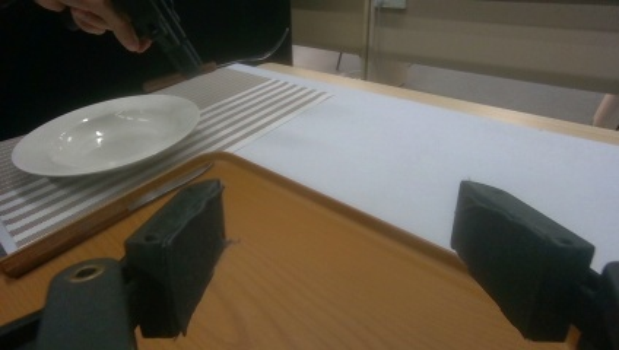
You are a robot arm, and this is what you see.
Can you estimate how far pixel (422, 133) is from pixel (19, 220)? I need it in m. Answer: About 0.467 metres.
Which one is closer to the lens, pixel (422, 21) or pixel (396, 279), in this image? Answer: Pixel (396, 279).
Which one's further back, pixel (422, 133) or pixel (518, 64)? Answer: Pixel (518, 64).
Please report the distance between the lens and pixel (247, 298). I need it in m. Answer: About 0.230 metres.
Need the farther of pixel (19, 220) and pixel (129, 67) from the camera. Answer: Pixel (129, 67).
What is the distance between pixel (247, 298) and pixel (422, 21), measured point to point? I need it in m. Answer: About 1.482 metres.
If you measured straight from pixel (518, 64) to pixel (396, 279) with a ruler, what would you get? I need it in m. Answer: About 1.420 metres.
